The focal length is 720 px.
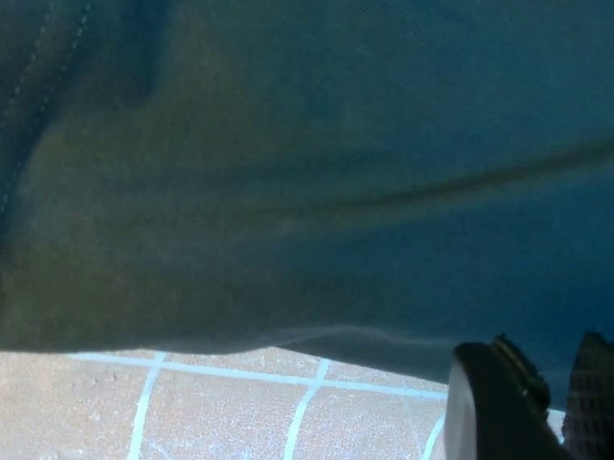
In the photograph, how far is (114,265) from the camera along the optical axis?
18.4 centimetres

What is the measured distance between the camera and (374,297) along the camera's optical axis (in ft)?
0.667

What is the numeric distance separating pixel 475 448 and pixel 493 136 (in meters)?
0.126

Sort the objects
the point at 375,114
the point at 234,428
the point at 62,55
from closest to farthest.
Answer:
the point at 62,55
the point at 375,114
the point at 234,428

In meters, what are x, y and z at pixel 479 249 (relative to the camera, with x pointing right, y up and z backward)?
(0.049, -0.005, -0.209)

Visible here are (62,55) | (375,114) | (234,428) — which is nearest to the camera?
(62,55)

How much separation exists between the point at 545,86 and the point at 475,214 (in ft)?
0.132

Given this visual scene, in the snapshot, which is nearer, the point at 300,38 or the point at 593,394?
the point at 593,394

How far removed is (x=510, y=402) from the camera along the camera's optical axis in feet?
0.323

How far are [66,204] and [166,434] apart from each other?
7.7 cm

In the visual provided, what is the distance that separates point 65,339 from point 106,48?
7.7 centimetres

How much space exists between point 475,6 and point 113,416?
15.0cm

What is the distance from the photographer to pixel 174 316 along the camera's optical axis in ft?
0.631

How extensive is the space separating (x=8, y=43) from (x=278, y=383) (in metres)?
0.120

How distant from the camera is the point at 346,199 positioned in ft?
0.639

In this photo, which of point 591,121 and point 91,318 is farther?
point 591,121

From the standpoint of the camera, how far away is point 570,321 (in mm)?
220

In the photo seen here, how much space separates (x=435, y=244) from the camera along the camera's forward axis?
204 millimetres

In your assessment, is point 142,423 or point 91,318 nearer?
point 91,318

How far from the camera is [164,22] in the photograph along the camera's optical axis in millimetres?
174

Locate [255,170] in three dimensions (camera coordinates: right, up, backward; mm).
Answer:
(-13, 15, -187)

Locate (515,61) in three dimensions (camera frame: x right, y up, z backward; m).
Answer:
(0.057, 0.046, -0.200)

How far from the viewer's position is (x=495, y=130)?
7.98 inches
